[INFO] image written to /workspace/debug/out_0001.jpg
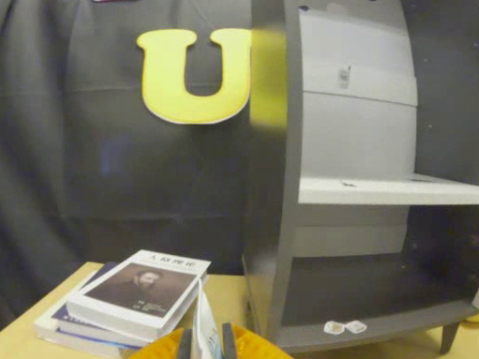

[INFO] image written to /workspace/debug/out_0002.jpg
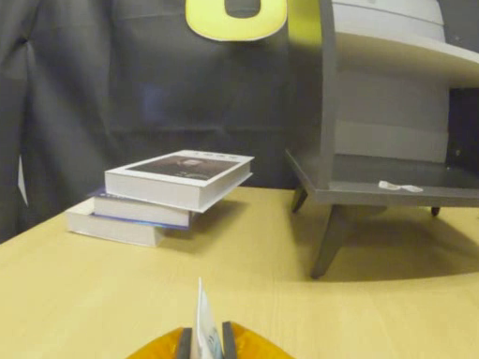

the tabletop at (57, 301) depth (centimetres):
28
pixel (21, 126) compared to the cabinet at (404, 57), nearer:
cabinet at (404, 57)
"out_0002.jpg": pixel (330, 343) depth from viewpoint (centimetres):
25
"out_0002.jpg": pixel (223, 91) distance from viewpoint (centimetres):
78
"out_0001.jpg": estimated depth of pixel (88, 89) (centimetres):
74
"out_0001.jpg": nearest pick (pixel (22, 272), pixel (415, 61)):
pixel (415, 61)
